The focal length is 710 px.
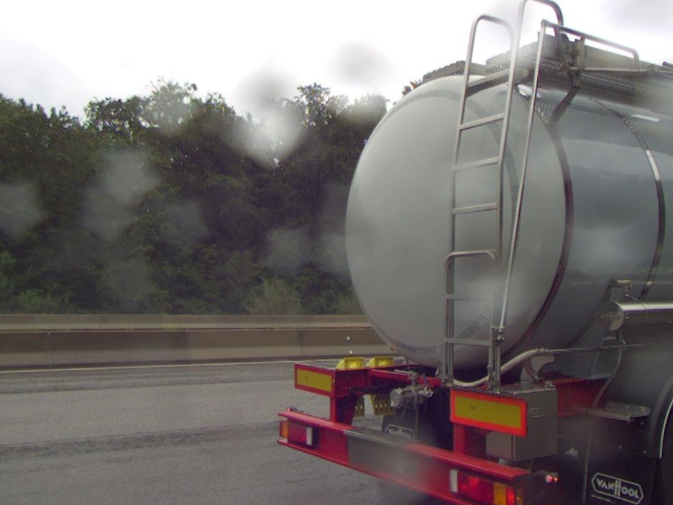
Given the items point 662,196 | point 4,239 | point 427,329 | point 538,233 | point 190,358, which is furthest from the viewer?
point 4,239

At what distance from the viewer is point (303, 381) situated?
530 centimetres

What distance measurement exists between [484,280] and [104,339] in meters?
14.5

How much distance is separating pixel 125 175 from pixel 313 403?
61151mm

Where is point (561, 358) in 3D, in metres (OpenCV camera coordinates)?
(1.48, 0.68, 4.78)

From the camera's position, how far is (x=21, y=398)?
9804 millimetres

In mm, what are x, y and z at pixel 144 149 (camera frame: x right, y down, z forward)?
(-18731, -9554, 68183)

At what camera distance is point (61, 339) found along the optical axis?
16.5m

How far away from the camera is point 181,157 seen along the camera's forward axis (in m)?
77.2

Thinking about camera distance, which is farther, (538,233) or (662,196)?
(662,196)

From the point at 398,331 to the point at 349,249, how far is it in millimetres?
642

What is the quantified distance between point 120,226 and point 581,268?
7160 cm

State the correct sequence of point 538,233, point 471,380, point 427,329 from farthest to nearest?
point 427,329
point 538,233
point 471,380

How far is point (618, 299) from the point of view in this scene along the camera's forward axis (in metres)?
4.70

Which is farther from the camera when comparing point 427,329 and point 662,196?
point 662,196

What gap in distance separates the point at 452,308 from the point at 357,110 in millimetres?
1631

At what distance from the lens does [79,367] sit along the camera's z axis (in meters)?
16.6

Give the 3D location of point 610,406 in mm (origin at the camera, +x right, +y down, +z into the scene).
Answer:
(1769, 969, 4716)

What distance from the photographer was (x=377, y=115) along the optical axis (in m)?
4.88

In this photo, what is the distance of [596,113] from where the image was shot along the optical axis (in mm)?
4862

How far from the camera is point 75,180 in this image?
6746 centimetres

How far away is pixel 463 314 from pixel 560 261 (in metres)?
0.67

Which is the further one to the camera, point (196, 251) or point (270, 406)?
point (196, 251)
